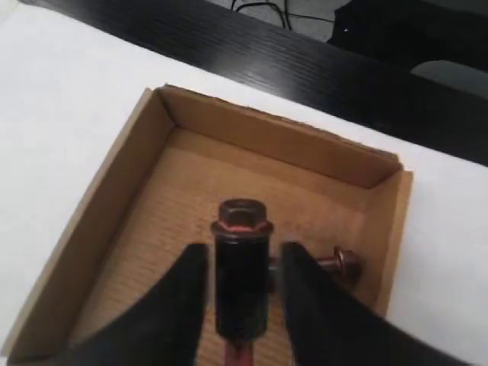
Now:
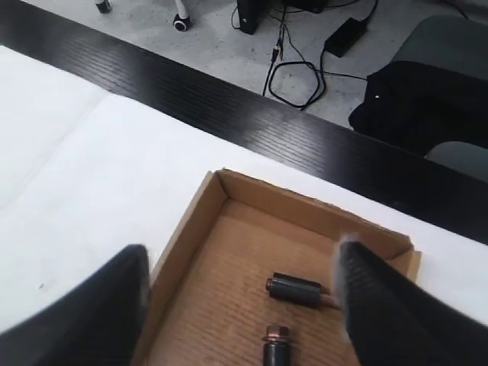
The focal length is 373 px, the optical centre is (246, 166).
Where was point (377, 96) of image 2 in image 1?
[345, 30]
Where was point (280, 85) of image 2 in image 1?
hidden
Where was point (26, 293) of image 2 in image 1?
out of view
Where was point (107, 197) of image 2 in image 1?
[21, 131]
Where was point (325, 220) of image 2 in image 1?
[296, 144]
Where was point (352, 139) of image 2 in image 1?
[325, 54]
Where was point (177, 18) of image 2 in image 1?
out of view
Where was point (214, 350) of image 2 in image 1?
hidden
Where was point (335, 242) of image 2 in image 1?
[309, 172]
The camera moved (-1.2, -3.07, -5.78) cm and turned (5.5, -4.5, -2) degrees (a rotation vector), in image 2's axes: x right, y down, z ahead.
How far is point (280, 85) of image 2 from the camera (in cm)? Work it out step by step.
Same point in image 1: hidden, so can't triangulate
Depth ≈ 132.0 cm
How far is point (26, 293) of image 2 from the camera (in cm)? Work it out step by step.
Same point in image 1: out of view, so can't triangulate
Depth ≈ 29.5 cm
